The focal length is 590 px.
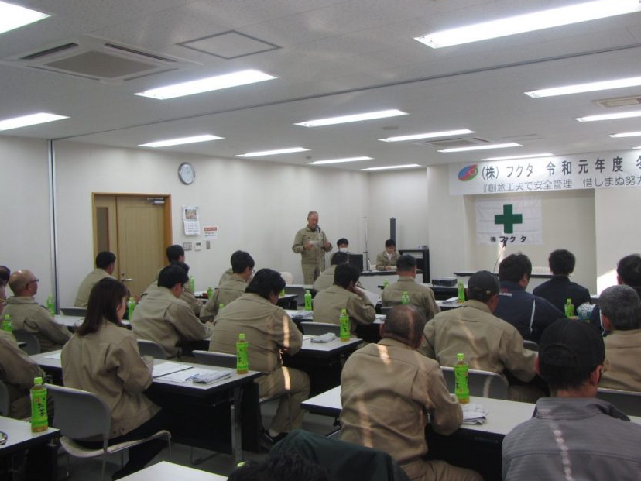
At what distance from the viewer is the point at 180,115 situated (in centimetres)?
630

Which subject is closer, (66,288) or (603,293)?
(603,293)

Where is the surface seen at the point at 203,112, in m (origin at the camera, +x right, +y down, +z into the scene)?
(-1.20, -1.32, 6.17)

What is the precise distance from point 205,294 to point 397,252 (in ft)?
15.7

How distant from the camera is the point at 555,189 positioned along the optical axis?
9.89 m

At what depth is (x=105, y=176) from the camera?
8455 mm

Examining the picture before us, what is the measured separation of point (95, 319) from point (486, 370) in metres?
2.14

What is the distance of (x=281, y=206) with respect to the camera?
11312 millimetres

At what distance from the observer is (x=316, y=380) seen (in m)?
4.78

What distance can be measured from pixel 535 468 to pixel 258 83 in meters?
3.98

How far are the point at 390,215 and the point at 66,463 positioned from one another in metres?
10.0

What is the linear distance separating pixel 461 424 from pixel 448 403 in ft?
0.58

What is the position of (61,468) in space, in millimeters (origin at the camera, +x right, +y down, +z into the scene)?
(-1754, 1544, 4139)

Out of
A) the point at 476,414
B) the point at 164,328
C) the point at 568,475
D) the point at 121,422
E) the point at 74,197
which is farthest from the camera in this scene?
the point at 74,197

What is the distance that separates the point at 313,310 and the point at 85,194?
432cm

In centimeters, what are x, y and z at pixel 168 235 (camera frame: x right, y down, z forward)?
(-233, -7, 922)

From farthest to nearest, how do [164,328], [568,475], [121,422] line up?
[164,328] → [121,422] → [568,475]

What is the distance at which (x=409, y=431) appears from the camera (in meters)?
2.38

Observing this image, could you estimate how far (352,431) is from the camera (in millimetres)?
2389

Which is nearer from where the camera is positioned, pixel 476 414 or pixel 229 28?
pixel 476 414

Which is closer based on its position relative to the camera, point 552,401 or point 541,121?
point 552,401

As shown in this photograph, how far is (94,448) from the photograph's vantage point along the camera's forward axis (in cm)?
324

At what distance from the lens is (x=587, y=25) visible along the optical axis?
3.53m
